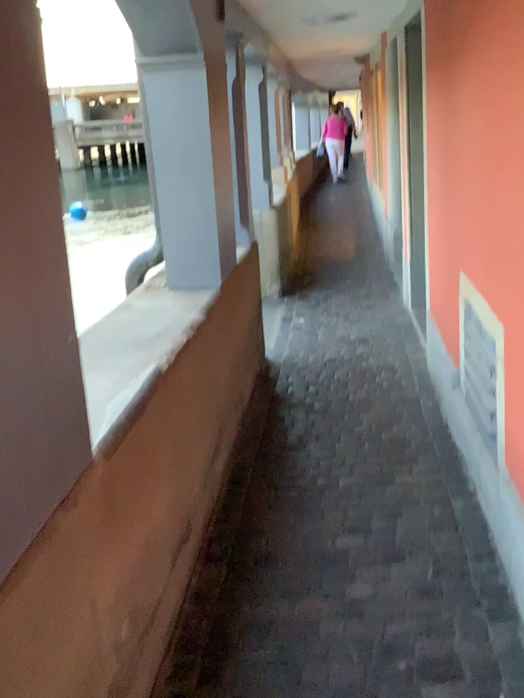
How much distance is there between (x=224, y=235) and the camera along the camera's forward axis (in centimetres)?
377

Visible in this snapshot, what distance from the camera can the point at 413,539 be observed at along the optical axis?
2588 millimetres

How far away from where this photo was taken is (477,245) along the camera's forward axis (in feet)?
8.61

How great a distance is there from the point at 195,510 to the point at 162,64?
1.73 m

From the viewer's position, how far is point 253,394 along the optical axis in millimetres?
3987

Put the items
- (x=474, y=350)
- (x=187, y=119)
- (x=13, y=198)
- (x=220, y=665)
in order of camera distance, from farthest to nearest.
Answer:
(x=187, y=119) > (x=474, y=350) > (x=220, y=665) > (x=13, y=198)

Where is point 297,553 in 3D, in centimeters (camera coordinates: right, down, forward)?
(11, 67, 257)

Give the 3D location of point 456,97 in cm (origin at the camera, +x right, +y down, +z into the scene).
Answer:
(73, -95, 285)

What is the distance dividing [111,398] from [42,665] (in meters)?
0.74

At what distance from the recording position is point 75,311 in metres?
2.82

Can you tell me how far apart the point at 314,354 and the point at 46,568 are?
10.7ft

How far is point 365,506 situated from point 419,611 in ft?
2.09

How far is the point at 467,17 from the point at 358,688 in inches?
82.0

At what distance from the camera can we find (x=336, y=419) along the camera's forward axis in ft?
12.0

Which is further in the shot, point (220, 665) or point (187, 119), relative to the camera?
point (187, 119)

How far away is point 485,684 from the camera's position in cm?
193

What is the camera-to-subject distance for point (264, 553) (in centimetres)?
259

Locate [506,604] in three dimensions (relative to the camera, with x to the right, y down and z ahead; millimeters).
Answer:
(693, 722, 2204)

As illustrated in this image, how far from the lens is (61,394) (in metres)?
1.54

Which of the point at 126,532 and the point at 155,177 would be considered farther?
the point at 155,177

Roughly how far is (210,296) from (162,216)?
39 cm

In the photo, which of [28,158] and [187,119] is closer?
[28,158]

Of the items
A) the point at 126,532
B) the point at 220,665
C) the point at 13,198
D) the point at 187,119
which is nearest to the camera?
the point at 13,198
